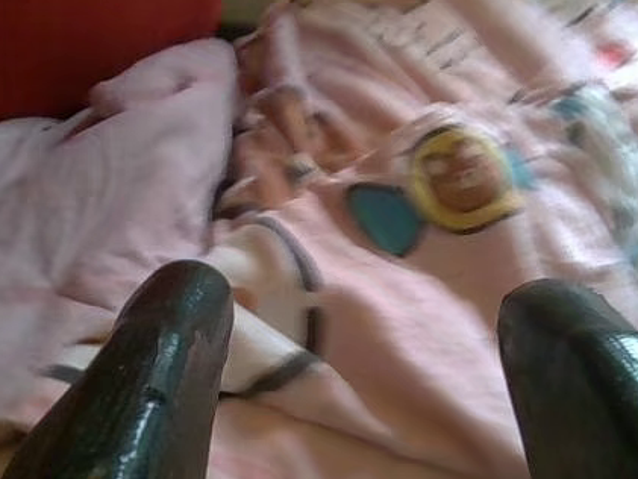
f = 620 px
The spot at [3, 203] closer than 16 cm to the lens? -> no
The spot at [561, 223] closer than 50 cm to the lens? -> yes
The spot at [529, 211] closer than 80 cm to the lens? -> yes
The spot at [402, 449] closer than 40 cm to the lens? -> yes
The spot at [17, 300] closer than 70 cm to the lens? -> yes
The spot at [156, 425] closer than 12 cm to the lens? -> yes
